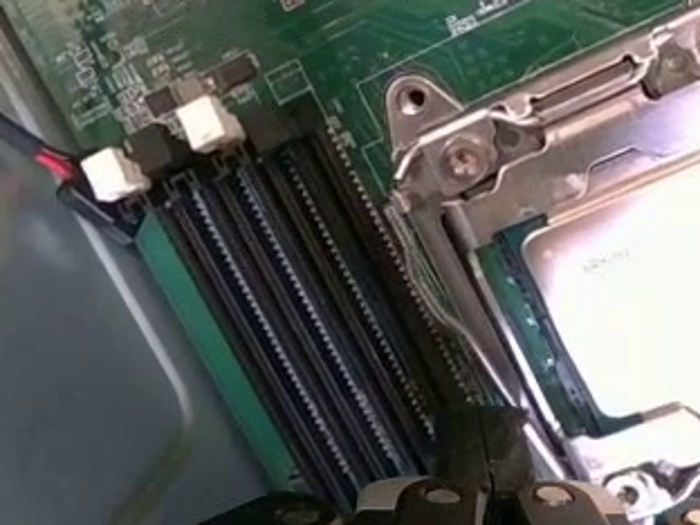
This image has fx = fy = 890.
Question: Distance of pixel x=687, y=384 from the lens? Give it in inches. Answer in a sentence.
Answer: The camera sees pixel x=687, y=384 at a depth of 6.0 inches.

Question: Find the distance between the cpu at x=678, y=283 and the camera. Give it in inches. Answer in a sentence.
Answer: The distance from the camera to the cpu at x=678, y=283 comes out to 5.8 inches.

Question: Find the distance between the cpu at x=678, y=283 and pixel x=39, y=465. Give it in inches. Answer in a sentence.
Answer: The cpu at x=678, y=283 and pixel x=39, y=465 sit about 4.2 inches from each other.

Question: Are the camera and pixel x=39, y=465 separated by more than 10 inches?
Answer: nope

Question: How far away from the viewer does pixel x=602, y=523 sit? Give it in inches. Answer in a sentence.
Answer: Pixel x=602, y=523 is at a depth of 4.2 inches.

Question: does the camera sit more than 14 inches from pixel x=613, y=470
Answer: nope

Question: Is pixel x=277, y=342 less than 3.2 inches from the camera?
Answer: nope

